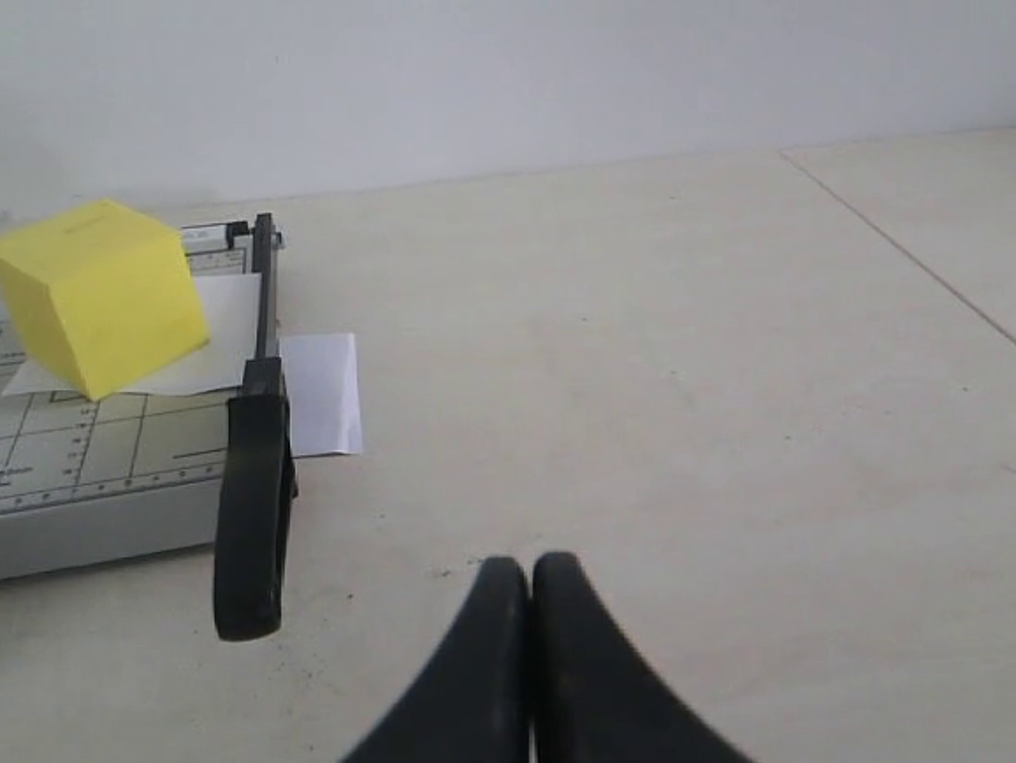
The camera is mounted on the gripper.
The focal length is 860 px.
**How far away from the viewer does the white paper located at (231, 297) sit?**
45.8 cm.

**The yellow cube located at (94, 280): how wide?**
8.2 cm.

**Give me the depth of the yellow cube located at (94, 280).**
37.0 cm.

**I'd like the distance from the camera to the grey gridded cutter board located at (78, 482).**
34.6 cm.

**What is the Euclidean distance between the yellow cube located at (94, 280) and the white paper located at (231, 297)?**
9.2 cm.

